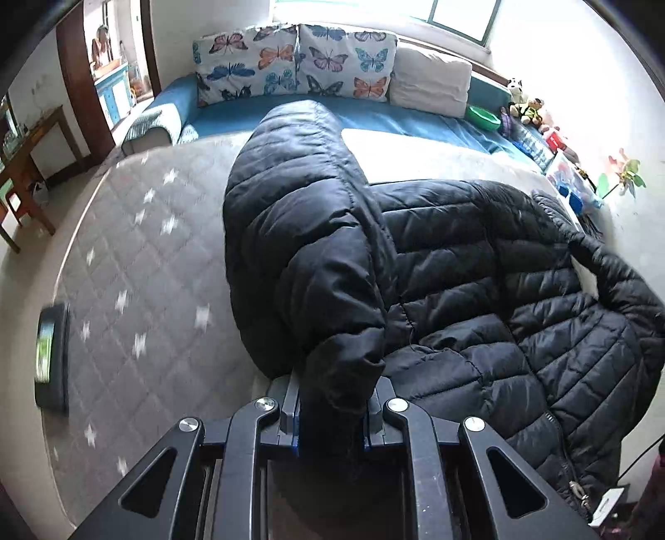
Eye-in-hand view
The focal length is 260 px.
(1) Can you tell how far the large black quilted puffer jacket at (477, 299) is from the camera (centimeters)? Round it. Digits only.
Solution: 21
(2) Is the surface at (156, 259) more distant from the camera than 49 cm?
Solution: No.
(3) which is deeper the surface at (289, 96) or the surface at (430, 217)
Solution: surface at (289, 96)
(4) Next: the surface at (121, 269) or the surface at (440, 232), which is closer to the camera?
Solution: surface at (440, 232)
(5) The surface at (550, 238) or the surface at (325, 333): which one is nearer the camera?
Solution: surface at (325, 333)
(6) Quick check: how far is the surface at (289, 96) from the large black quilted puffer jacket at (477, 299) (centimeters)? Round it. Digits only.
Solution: 145
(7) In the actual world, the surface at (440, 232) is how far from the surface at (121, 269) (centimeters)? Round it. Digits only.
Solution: 37
